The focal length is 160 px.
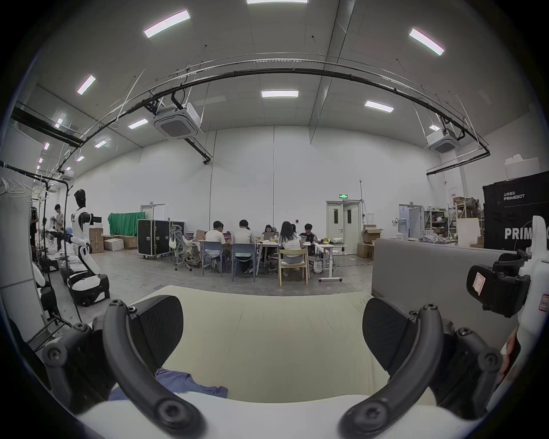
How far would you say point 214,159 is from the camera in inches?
248.95

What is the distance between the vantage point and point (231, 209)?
6178 mm

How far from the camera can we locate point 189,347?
1.936ft

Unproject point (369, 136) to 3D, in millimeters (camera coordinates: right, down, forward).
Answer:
(4506, -4003, 6204)

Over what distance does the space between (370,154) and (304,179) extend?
3.47m

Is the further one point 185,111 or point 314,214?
point 314,214

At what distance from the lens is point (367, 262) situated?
451.8 centimetres

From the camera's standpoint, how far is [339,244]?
3.18 metres

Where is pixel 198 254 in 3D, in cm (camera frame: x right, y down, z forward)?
(-214.6, 97.8, 421.2)

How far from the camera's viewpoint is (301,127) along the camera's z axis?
20.714 ft

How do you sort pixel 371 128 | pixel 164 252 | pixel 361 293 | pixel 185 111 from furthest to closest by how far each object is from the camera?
pixel 371 128 > pixel 164 252 > pixel 185 111 > pixel 361 293

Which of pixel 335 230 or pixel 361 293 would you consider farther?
pixel 335 230

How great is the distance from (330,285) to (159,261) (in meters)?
4.81

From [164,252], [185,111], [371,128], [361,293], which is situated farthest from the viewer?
[371,128]

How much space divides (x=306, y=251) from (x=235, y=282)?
156.7 centimetres

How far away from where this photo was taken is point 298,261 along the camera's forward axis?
3027mm

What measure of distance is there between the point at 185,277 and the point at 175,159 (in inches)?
232.87

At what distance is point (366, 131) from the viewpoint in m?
6.08

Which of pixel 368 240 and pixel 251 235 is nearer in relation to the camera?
pixel 251 235

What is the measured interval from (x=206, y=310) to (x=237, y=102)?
623.8 centimetres

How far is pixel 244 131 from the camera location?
20.904 feet

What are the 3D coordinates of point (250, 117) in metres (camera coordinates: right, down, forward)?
(-0.958, -4.190, 5.712)

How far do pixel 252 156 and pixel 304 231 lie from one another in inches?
144.40
